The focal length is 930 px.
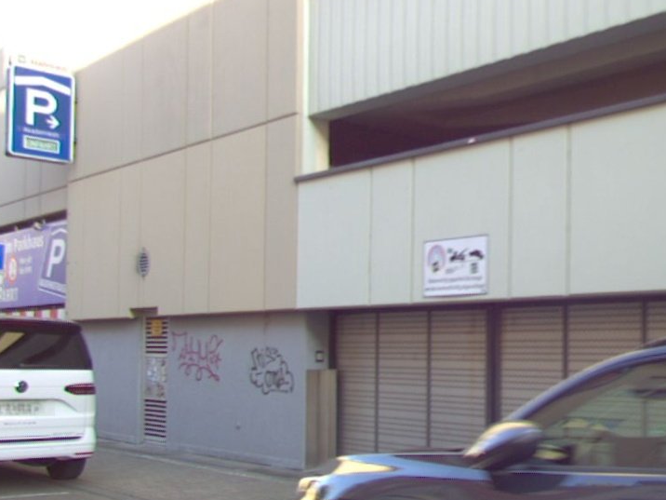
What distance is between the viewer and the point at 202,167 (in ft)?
46.4

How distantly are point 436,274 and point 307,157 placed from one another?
10.2 ft

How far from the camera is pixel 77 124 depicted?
17941mm

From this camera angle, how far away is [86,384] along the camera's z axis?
11422 mm

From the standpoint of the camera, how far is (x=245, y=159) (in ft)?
43.2

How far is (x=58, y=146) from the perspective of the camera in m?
17.8

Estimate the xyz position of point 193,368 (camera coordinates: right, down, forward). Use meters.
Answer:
(-1.96, 1.69, 14.26)

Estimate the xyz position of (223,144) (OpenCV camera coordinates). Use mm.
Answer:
(-1431, -1391, 13630)

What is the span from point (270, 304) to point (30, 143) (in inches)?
279

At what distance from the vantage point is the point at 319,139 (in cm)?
1241

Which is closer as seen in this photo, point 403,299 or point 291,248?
point 403,299

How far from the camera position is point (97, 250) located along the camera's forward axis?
668 inches

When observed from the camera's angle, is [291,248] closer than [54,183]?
Yes

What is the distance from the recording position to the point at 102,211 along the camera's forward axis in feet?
55.2

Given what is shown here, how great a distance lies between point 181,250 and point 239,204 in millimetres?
1720

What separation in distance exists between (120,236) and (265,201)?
14.4ft

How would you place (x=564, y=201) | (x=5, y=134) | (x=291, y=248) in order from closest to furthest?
(x=564, y=201)
(x=291, y=248)
(x=5, y=134)

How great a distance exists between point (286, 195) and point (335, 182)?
1044 millimetres

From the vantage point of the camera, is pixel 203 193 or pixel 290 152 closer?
pixel 290 152

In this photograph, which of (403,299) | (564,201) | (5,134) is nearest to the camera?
(564,201)

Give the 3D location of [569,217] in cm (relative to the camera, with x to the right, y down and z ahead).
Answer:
(216, -30, 835)

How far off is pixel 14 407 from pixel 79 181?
7.45m

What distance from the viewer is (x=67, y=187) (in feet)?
60.4
